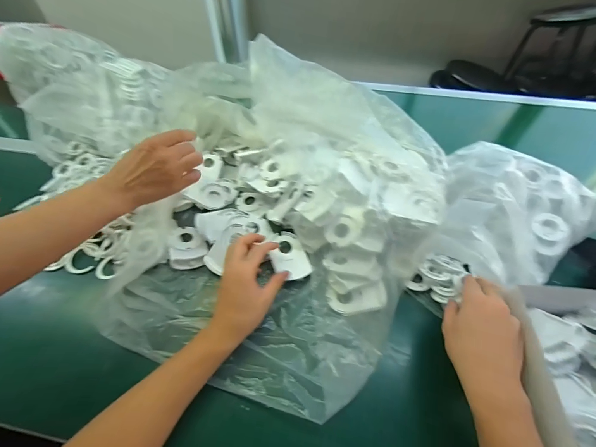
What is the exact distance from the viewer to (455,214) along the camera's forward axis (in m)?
0.400

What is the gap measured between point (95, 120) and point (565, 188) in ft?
2.761

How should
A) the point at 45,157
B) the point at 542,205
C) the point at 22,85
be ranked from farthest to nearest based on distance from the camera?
the point at 22,85 → the point at 45,157 → the point at 542,205

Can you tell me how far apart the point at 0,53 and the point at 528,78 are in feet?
6.407

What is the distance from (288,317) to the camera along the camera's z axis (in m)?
0.387

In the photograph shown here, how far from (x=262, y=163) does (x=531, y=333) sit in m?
0.458

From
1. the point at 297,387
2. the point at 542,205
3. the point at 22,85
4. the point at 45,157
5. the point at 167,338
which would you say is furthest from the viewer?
the point at 22,85

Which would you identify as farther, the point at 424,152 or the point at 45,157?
the point at 45,157

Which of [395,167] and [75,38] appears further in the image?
[75,38]

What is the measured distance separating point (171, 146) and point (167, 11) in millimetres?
1951

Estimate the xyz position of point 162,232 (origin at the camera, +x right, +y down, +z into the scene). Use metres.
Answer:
(-0.227, 0.015, 0.458)

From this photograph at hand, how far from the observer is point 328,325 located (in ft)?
1.274

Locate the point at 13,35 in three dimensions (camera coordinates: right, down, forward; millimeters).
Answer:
(-637, -422, 610)

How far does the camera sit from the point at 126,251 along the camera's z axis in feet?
1.465

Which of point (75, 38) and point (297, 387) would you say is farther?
point (75, 38)

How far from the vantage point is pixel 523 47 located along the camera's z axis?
1395 millimetres

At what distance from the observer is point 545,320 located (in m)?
0.339

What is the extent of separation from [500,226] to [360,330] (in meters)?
0.241

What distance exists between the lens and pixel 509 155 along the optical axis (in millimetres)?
425

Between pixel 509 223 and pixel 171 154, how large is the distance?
462 mm

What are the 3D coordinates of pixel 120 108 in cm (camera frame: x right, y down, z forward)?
(-38.1, -24.7, 58.5)

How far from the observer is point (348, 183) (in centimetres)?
41.0

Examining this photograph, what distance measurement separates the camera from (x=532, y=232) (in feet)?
1.310
